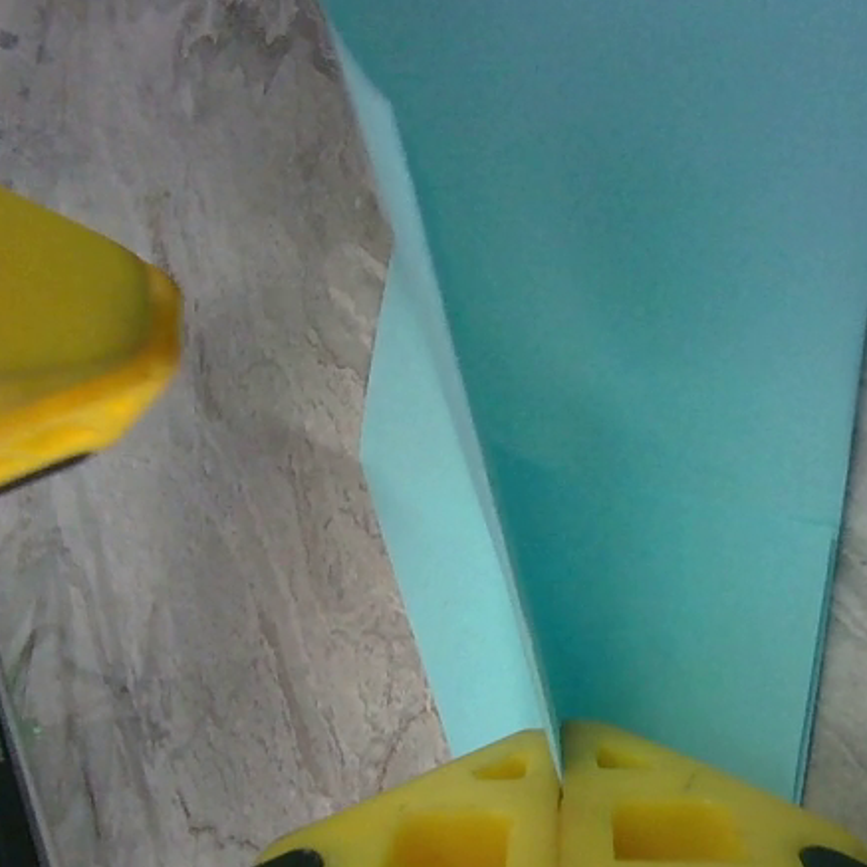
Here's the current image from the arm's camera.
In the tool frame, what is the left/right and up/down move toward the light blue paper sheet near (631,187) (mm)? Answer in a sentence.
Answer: Aligning the claw with the light blue paper sheet near (631,187) in the gripper's own frame takes 10 mm right and 62 mm up.
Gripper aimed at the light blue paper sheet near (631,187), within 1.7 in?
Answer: No
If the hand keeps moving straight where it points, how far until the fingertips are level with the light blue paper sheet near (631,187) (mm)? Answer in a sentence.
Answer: To be level with the light blue paper sheet near (631,187), the gripper must still advance 41 mm.
